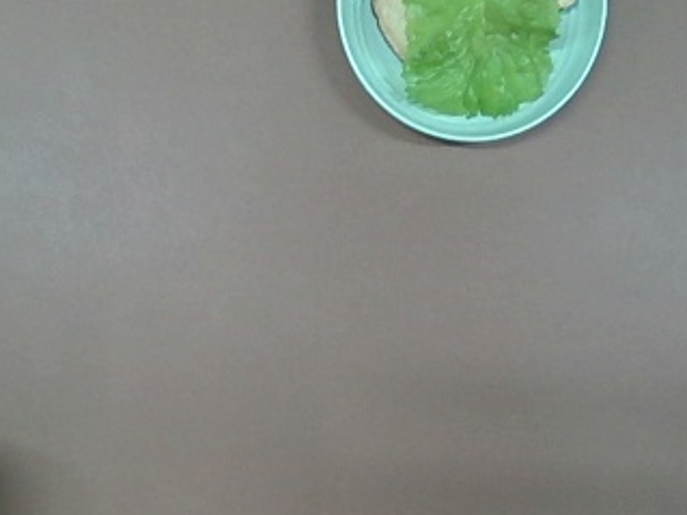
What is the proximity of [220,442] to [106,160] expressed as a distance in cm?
23.1

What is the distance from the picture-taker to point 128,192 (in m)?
0.634

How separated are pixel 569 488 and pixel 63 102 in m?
0.492

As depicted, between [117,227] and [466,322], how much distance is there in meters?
0.277

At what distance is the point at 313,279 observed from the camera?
643mm

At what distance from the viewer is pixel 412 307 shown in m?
0.649

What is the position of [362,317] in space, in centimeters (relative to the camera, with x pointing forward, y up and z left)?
(64.5, -4.8, -1.5)

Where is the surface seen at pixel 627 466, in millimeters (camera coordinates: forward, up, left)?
(661, -168, -228)

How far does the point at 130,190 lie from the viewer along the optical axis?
635 mm

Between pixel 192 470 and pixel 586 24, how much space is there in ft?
1.474

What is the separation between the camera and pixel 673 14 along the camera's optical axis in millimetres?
669

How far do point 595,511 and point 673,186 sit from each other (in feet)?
0.864

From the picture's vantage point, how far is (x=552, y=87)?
2.124ft

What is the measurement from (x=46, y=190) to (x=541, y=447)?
1.415 ft

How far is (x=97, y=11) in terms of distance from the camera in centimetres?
63.6

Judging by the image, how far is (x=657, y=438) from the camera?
0.663 metres

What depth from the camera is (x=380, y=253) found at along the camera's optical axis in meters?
0.648

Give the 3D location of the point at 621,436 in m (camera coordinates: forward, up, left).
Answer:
(0.661, -0.143, -0.221)
